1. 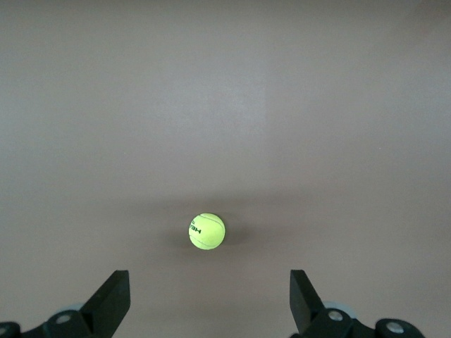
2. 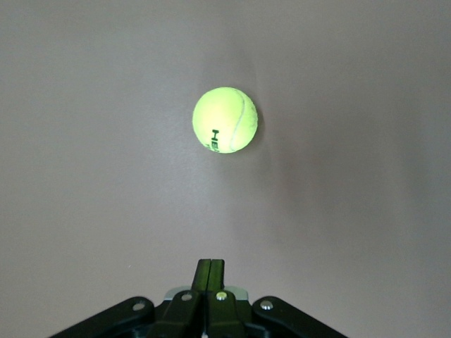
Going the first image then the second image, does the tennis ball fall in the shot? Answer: no
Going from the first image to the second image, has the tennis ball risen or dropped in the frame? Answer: risen
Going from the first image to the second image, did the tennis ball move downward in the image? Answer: no
